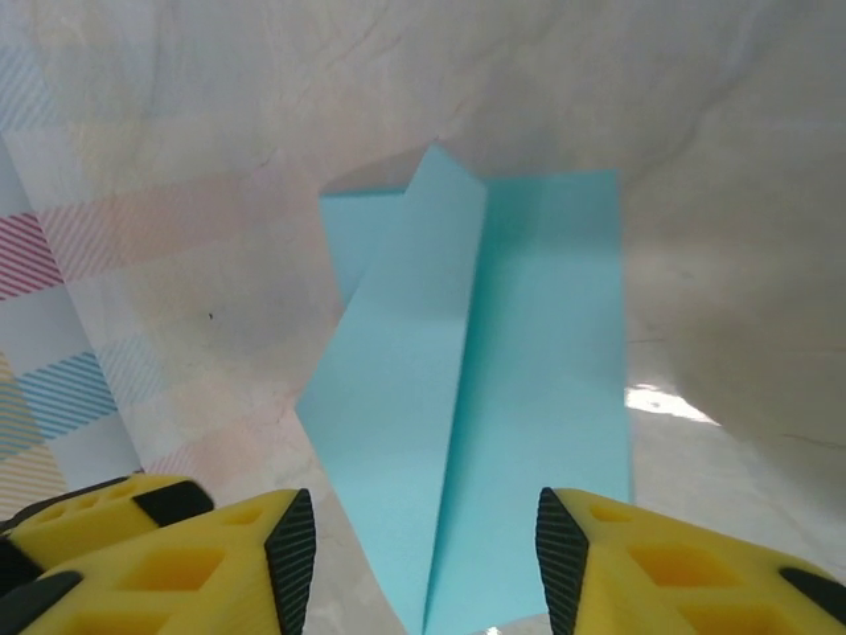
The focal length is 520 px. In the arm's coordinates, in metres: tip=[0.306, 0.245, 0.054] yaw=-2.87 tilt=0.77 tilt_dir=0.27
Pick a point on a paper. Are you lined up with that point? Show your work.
Paper: pixel (538, 417)
Going straight down, the gripper lands at: (559, 405)
Offset right in the picture ≈ -0.005 m
Offset up in the picture ≈ -0.007 m
Picture right, in the arm's axes = (cos(yaw), sin(yaw)) = (cos(-2.87), sin(-2.87)) = (-0.963, -0.268)
Picture up, in the arm's axes = (-sin(yaw), cos(yaw)) = (0.268, -0.963)
Move = offset right · picture right + offset up · picture up = -0.005 · (-0.963, -0.268) + (-0.007) · (0.268, -0.963) = (0.003, 0.008) m
Target = tip + move = (0.306, 0.245) + (0.003, 0.008) = (0.309, 0.253) m
Distance to move = √(0.003² + 0.008²) = 0.009 m
Lined up (within 0.02 m)? 0.009 < 0.02, so yes
